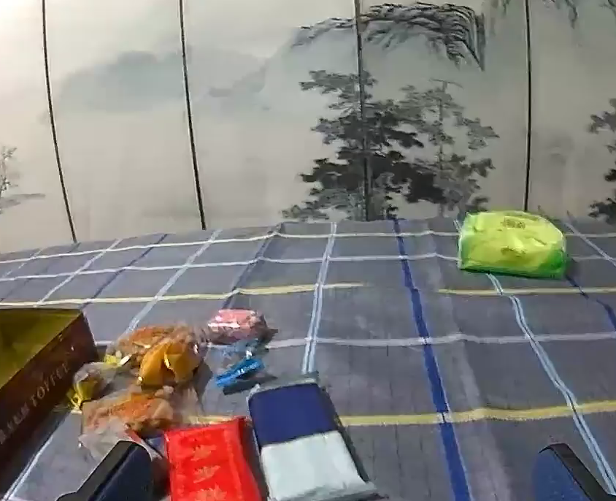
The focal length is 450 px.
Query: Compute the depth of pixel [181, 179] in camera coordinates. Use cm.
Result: Pixel [181, 179] sits about 132 centimetres away.
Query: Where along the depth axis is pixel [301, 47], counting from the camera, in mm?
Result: Depth: 1144 millimetres.
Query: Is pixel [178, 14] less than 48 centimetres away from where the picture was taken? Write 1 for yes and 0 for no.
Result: 0
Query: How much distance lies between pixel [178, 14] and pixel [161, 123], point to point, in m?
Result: Roughly 0.34 metres.
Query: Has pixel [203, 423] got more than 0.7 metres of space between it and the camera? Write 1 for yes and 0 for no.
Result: 0
